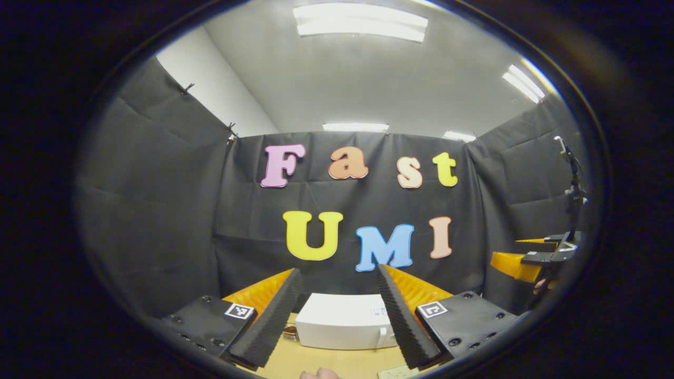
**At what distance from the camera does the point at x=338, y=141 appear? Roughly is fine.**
119 cm

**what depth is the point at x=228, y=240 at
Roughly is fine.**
88 cm

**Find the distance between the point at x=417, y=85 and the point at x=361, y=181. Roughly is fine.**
228 cm

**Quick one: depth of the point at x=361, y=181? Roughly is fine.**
107 cm

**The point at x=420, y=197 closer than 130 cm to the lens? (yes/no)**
Yes

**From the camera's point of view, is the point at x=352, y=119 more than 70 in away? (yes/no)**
Yes

